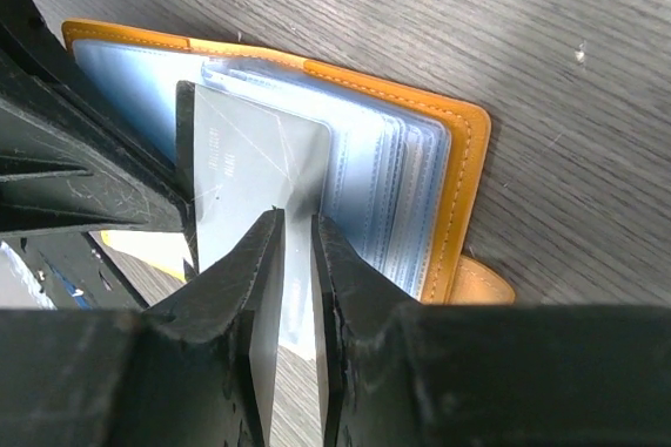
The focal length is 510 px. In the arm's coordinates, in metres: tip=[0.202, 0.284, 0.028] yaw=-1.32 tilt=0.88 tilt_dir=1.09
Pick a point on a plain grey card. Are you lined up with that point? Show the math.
Plain grey card: at (261, 147)
Spot straight below the gripper: (305, 218)
Offset right in the image ≈ -0.016 m
Offset up in the image ≈ 0.019 m
Image right, in the arm's axes = (cos(yaw), sin(yaw)) = (cos(-1.32), sin(-1.32)) = (0.248, -0.969)
Image up, in the arm's axes = (-sin(yaw), cos(yaw)) = (0.969, 0.248)
Move = offset right × image right + offset up × image up = -0.016 × (0.248, -0.969) + 0.019 × (0.969, 0.248) = (0.014, 0.020) m
Goal = tip + move = (0.202, 0.284) + (0.014, 0.020) = (0.216, 0.304) m
Length of the move = √(0.014² + 0.020²) = 0.024 m
Lined up (within 0.02 m)? 0.024 ≥ 0.02, so no
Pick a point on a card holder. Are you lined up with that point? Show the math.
Card holder: at (455, 279)
Spot straight below the gripper: (305, 218)
Offset right in the image ≈ 0.043 m
Offset up in the image ≈ -0.009 m
Image right, in the arm's axes = (cos(yaw), sin(yaw)) = (cos(-1.32), sin(-1.32)) = (0.248, -0.969)
Image up, in the arm's axes = (-sin(yaw), cos(yaw)) = (0.969, 0.248)
Move = offset right × image right + offset up × image up = 0.043 × (0.248, -0.969) + (-0.009) × (0.969, 0.248) = (0.002, -0.044) m
Goal = tip + move = (0.202, 0.284) + (0.002, -0.044) = (0.204, 0.240) m
Length of the move = √(0.002² + (-0.044)²) = 0.044 m
Lined up (within 0.02 m)? 0.044 ≥ 0.02, so no
